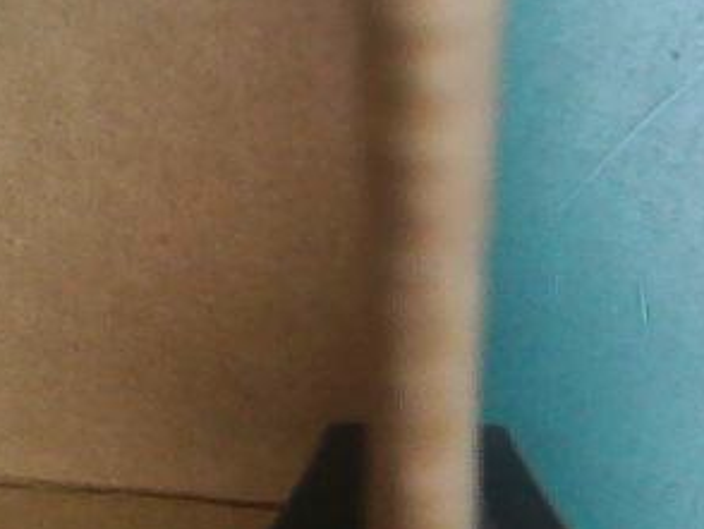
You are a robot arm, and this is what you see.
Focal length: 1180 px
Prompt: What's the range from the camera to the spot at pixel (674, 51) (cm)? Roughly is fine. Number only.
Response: 26

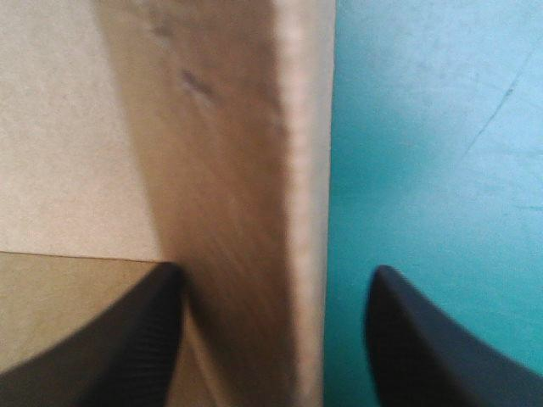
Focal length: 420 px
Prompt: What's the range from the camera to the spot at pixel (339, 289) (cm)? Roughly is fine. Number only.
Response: 18

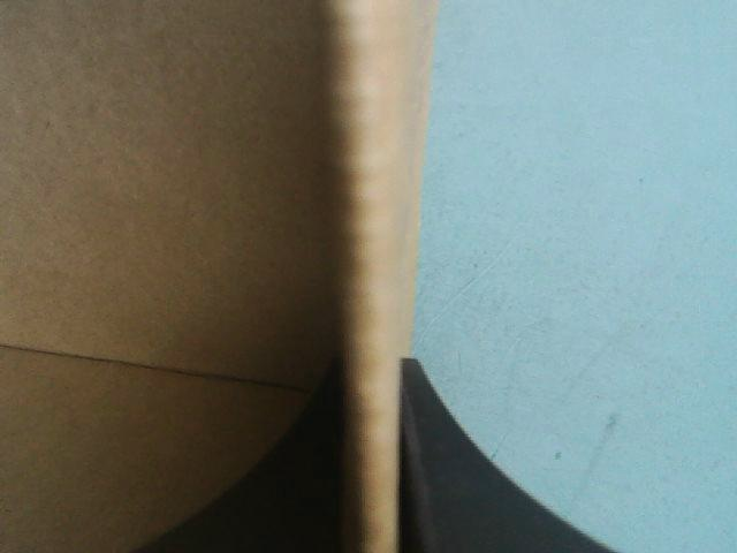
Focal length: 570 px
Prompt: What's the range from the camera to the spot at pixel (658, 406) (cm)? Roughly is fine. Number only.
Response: 34

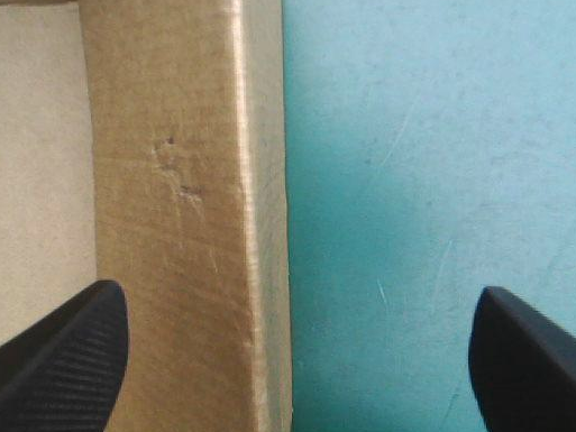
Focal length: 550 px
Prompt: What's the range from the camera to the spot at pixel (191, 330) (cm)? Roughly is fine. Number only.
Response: 16

